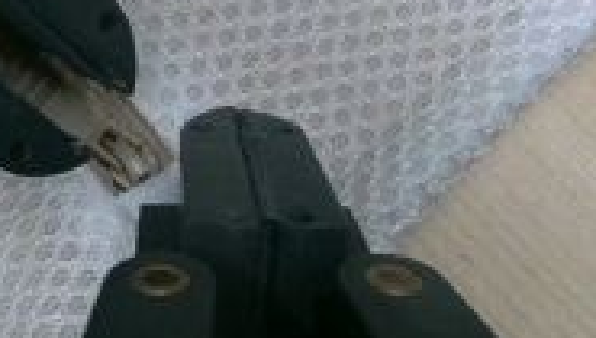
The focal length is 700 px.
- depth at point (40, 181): 0.109 m
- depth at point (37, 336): 0.105 m
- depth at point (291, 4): 0.115 m
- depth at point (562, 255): 0.120 m
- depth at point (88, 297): 0.105 m
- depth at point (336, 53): 0.115 m
